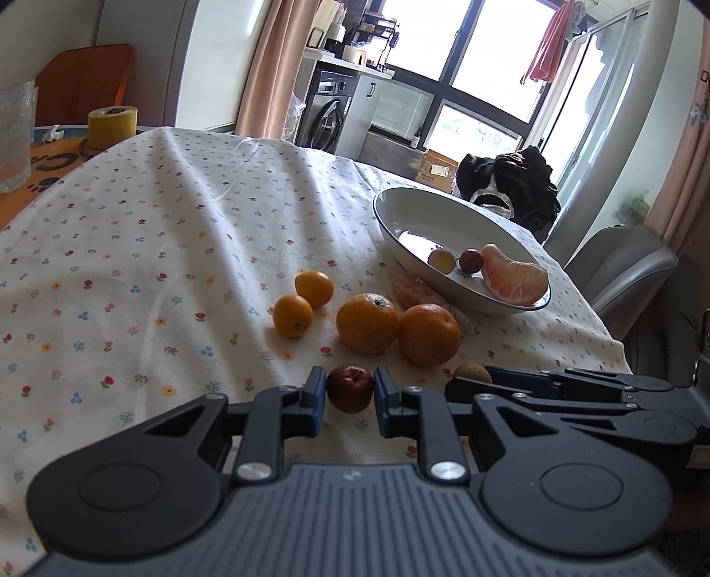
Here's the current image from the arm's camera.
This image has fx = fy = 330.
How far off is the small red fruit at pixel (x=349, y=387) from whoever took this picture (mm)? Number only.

133

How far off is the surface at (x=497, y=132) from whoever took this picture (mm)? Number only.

2345

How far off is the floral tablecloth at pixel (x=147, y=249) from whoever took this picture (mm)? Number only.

214

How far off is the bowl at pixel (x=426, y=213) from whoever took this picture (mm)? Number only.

375

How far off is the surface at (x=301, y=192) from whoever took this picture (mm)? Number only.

357

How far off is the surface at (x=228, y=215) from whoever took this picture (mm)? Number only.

283

